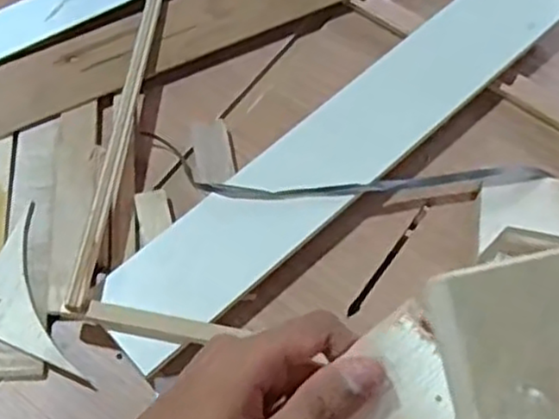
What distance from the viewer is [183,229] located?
0.740 m

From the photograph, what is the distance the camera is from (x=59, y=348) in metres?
0.707

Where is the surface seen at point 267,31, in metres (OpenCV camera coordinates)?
(-0.020, -0.232, 0.899)

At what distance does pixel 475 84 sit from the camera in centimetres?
85.6

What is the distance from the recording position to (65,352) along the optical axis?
2.351 ft

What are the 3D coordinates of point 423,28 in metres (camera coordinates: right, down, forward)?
(0.170, -0.225, 0.886)

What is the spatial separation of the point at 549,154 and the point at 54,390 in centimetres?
63.2

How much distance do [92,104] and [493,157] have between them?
48.6 centimetres

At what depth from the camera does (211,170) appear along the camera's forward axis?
812 millimetres

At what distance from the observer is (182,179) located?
815 mm

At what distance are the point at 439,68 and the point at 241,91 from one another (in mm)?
234

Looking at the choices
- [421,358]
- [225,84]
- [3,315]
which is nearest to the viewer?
[421,358]

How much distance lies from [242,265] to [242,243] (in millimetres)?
24

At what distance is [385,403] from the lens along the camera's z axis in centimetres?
29.3

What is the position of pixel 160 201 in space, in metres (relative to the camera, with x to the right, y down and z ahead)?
(-0.140, -0.010, 0.790)

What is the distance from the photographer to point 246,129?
2.806ft

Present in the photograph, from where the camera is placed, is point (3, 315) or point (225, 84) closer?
point (3, 315)

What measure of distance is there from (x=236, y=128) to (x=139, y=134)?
12.2cm

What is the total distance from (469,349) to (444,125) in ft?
2.095

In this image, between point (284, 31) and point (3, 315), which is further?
point (284, 31)

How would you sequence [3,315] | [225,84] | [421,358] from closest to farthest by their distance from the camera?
[421,358], [3,315], [225,84]

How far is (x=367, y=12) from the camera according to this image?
3.038ft
